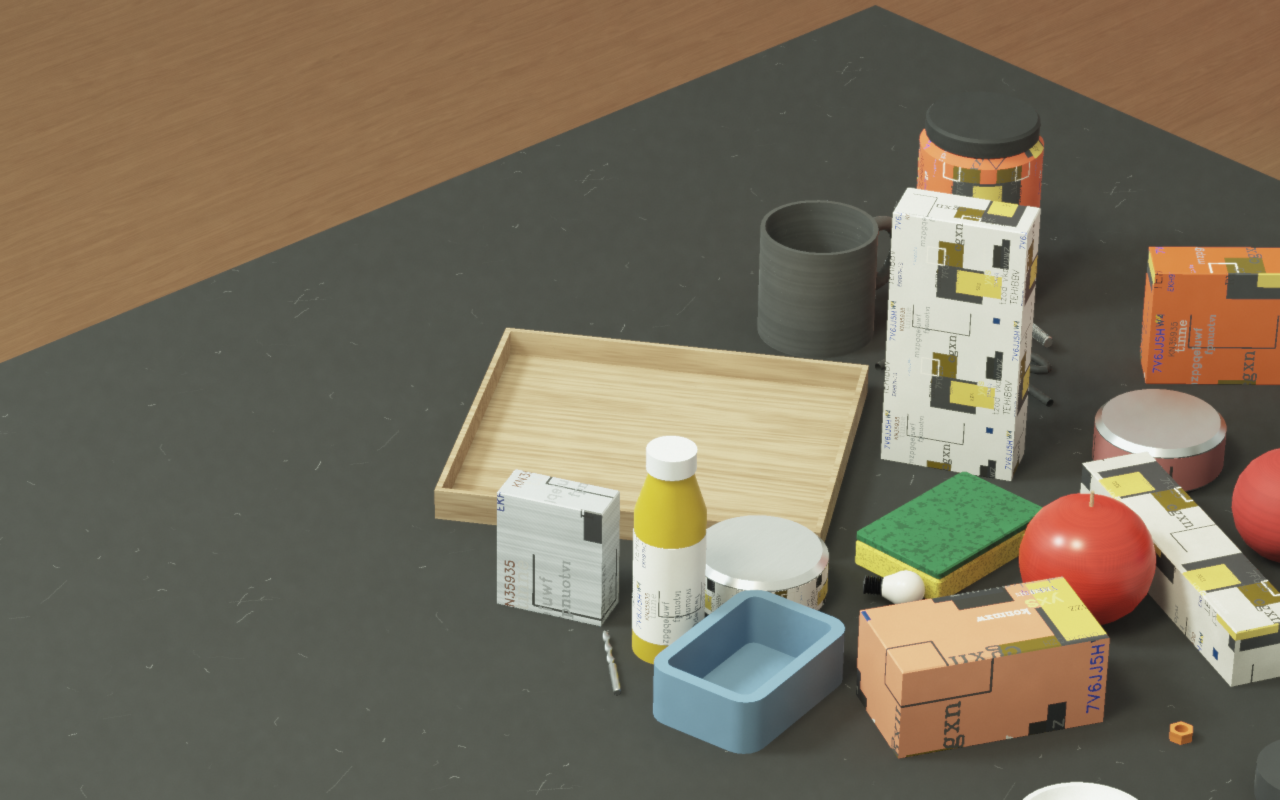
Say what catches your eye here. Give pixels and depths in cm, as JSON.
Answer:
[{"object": "box", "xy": [558, 547], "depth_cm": 263.4}, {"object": "bulb", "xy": [896, 587], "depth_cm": 266.3}]

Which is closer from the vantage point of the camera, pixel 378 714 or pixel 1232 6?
pixel 378 714

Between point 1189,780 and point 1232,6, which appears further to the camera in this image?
point 1232,6

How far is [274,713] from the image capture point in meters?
2.566

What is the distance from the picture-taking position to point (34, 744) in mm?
2535

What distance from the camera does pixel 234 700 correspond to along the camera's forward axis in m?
2.577

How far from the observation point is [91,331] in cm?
296.2

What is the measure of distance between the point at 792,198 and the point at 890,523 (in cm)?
49.0

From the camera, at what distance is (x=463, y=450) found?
2.809m

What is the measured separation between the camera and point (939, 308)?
2.761m

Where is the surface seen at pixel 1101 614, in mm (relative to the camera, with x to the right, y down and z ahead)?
(280, 130, 2629)

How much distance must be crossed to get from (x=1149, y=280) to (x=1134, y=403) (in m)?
0.115

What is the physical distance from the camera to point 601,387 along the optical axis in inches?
114.16

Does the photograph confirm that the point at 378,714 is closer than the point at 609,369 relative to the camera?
Yes

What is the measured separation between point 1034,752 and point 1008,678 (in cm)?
4.8

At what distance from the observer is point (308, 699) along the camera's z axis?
257.9cm

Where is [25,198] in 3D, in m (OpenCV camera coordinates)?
(-0.705, -0.231, 4.976)

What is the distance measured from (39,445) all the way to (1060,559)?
0.682 metres
